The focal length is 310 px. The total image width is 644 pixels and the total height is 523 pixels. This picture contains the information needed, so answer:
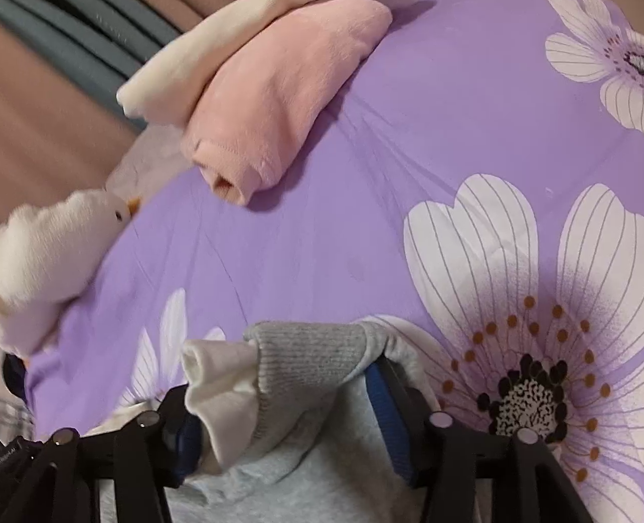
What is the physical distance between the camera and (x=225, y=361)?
0.257 ft

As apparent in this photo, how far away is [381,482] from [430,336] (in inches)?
2.94

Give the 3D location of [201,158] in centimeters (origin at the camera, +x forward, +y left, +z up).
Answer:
(18.9, 8.0, 7.1)

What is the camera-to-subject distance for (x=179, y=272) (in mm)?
268

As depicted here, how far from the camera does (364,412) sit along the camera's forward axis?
0.119 m

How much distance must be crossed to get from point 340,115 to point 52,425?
2.242 ft

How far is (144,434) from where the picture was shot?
6.0 cm

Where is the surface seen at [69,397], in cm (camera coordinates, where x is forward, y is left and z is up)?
(36.1, 43.9, -23.4)

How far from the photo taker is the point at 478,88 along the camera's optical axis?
0.582 ft

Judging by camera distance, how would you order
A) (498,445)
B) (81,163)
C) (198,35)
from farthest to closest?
(81,163), (198,35), (498,445)

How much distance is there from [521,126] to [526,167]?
3.5cm

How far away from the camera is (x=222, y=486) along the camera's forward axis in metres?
0.126

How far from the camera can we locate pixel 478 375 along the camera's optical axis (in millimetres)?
122

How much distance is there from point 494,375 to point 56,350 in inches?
24.07

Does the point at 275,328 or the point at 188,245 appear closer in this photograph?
the point at 275,328

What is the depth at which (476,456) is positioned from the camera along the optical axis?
0.063 meters

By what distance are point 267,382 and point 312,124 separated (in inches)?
7.72

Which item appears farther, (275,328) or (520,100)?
(520,100)

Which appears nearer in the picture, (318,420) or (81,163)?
(318,420)

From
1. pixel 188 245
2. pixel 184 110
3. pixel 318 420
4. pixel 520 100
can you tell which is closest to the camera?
pixel 318 420

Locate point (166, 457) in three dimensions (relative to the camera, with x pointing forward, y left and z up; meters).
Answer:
(0.060, 0.039, -0.050)

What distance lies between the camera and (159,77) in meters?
0.190

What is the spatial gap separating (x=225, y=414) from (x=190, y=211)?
0.245 m
